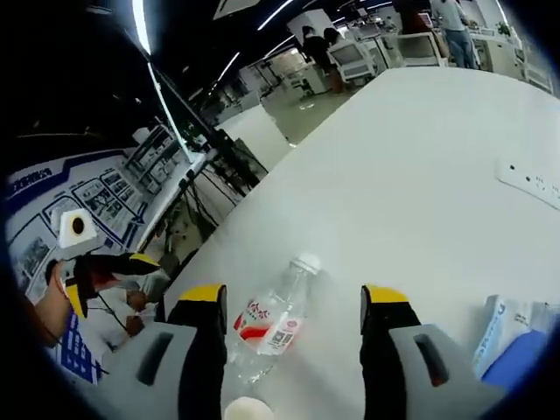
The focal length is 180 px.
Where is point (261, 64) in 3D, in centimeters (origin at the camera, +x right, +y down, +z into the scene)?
(-81.1, -391.0, 405.6)

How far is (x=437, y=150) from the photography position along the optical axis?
0.693 feet

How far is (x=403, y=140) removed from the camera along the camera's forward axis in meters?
0.27

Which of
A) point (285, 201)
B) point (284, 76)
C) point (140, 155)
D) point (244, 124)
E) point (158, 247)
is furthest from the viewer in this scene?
point (284, 76)

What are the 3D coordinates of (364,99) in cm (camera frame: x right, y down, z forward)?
(22.7, -32.0, 46.9)

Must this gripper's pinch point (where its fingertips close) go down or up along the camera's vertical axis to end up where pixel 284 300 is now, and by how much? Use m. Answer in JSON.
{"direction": "down", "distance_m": 0.036}

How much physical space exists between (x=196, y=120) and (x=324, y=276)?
1.594 ft

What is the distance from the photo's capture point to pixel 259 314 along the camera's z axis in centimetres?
14.9

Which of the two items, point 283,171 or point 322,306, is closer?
point 322,306

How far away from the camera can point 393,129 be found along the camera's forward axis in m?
0.30

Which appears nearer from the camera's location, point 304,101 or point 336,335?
point 336,335

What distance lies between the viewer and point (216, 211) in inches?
68.87

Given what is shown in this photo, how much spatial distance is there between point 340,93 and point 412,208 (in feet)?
11.43

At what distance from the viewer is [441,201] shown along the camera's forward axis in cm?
16.7

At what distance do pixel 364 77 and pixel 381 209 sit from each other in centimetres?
255.7

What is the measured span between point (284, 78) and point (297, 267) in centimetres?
518.4

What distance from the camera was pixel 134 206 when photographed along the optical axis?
255.5 cm

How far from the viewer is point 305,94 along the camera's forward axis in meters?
3.92

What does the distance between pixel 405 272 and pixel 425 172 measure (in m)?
0.14

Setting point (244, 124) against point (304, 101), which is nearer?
point (244, 124)

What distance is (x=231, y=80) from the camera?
410.1cm

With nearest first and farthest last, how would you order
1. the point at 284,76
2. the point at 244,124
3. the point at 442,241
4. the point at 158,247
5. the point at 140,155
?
1. the point at 442,241
2. the point at 244,124
3. the point at 158,247
4. the point at 140,155
5. the point at 284,76

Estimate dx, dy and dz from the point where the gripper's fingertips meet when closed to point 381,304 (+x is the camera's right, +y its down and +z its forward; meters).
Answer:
(0.038, -0.001, -0.047)

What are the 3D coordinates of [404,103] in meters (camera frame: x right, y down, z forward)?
(0.281, -0.246, 0.341)

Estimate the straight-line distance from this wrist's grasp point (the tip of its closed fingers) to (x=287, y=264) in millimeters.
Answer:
118

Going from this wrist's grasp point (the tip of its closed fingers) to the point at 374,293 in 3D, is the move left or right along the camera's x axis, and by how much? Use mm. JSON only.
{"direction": "right", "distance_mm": 39}

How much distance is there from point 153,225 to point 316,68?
4.00 metres
